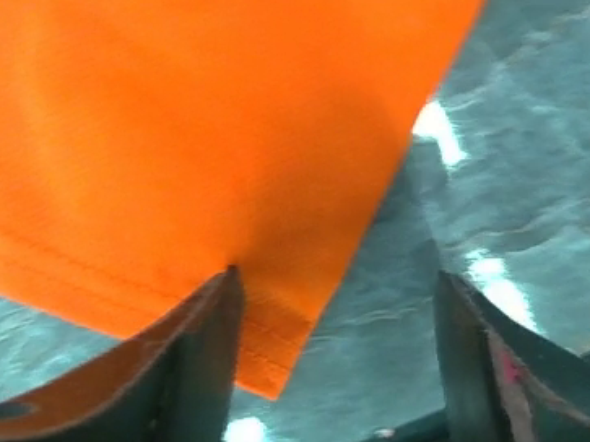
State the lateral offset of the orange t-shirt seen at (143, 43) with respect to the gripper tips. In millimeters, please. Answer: 43 millimeters left
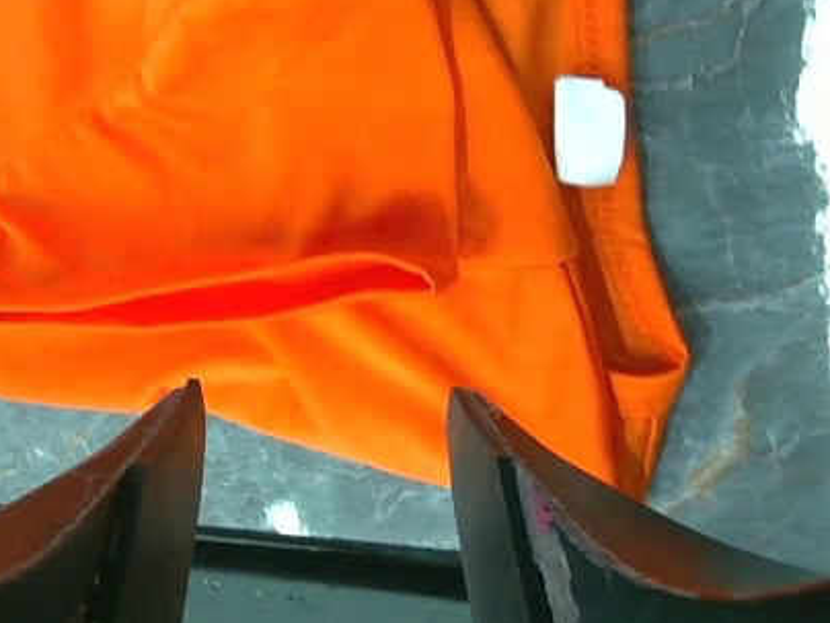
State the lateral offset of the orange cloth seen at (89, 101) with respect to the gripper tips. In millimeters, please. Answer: 75 millimeters left
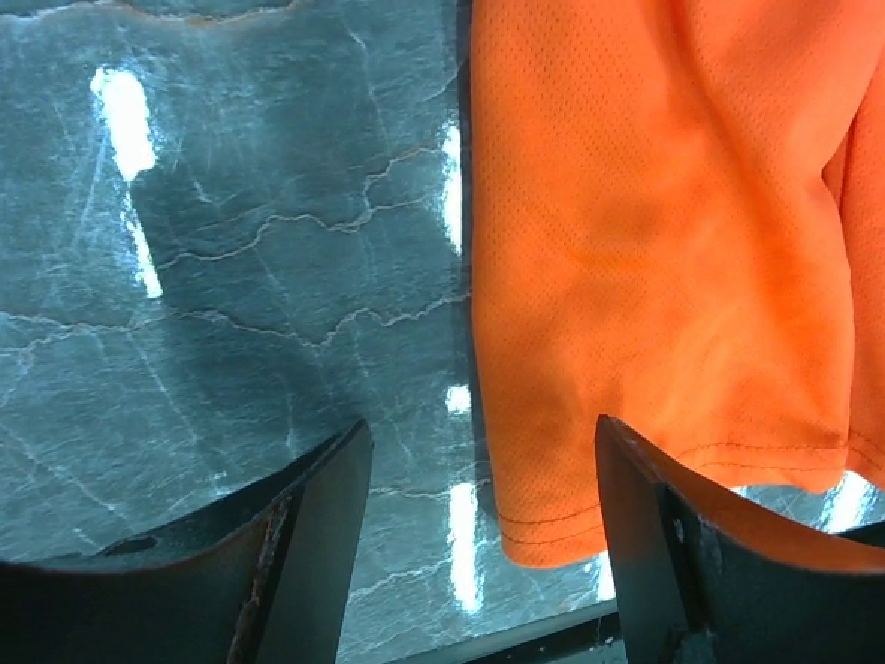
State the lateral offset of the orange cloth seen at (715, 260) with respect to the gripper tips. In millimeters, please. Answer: 65 millimeters right
